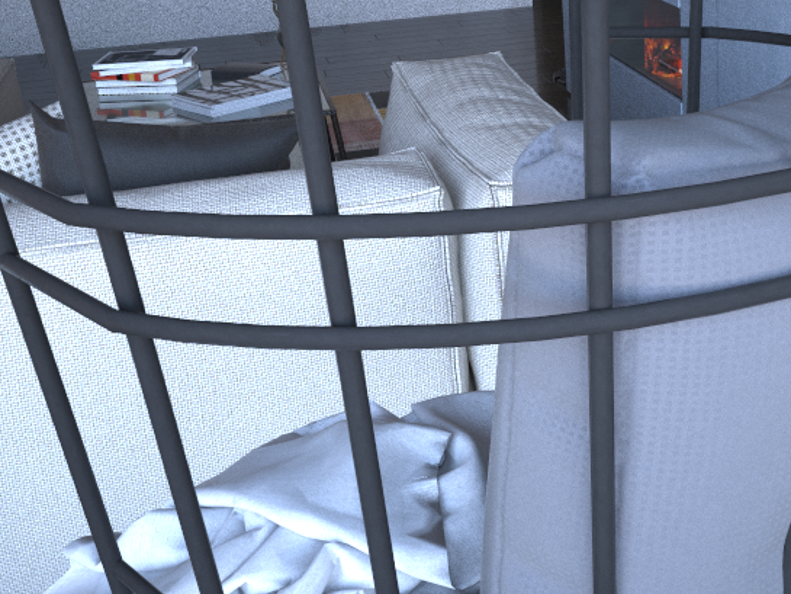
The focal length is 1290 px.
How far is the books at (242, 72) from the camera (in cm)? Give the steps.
Opposite edges: (210, 71), (282, 65)
Actual size ~ 22.6 cm
Size in pixels = sqrt((282 - 210)**2 + (71 - 65)**2) = 72 px
Distance = focal length * actual size / size in pixels = 1290 * 22.6 / 72 = 404.9 cm
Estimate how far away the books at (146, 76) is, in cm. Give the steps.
Opposite edges: (92, 80), (200, 72)
Actual size ~ 33.2 cm
Size in pixels = sqrt((200 - 92)**2 + (80 - 72)**2) = 108 px
Distance = focal length * actual size / size in pixels = 1290 * 33.2 / 108 = 396.6 cm
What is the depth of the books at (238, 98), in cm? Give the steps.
Opposite edges: (175, 111), (289, 84)
Actual size ~ 33.9 cm
Size in pixels = sqrt((289 - 175)**2 + (111 - 84)**2) = 117 px
Distance = focal length * actual size / size in pixels = 1290 * 33.9 / 117 = 373.8 cm
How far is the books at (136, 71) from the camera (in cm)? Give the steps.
Opposite edges: (91, 70), (195, 68)
Actual size ~ 31.7 cm
Size in pixels = sqrt((195 - 91)**2 + (70 - 68)**2) = 104 px
Distance = focal length * actual size / size in pixels = 1290 * 31.7 / 104 = 393.2 cm
